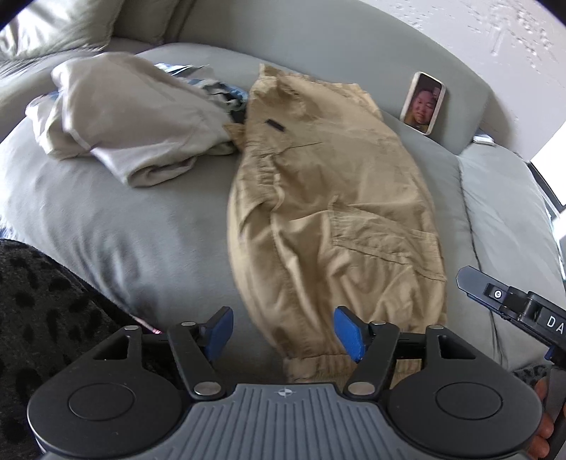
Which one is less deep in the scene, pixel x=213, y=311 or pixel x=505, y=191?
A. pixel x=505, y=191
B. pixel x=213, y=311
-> B.
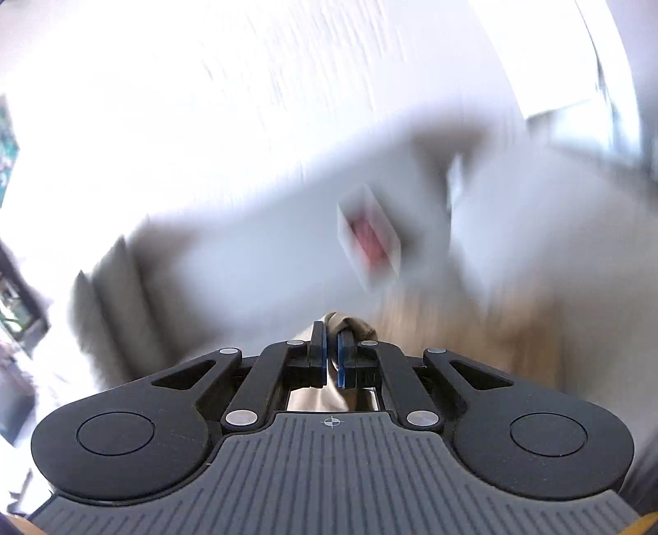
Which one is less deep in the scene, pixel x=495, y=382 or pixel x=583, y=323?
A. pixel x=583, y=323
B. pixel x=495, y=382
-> B.
